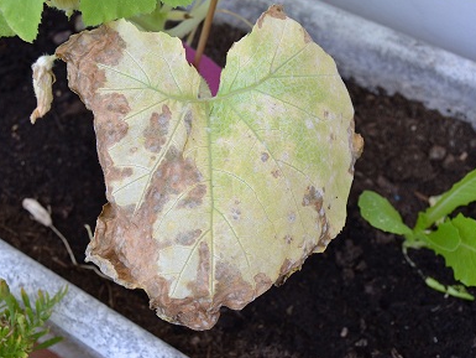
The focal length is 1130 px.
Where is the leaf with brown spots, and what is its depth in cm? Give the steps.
Location: (213, 162)
Opposite edges: (176, 39), (215, 321)
Apparent size = sqrt((215 - 176)^2 + (321 - 39)^2) = 285 px
Physical size ≈ 12.7 cm
Distance = focal length * physical size / apparent size = 1130 * 12.7 / 285 = 50.4 cm
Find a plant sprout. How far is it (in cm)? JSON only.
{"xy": [453, 228], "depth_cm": 58.0}
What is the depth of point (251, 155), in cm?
50.4
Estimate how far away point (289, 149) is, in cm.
50.6
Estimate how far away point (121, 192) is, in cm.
49.8
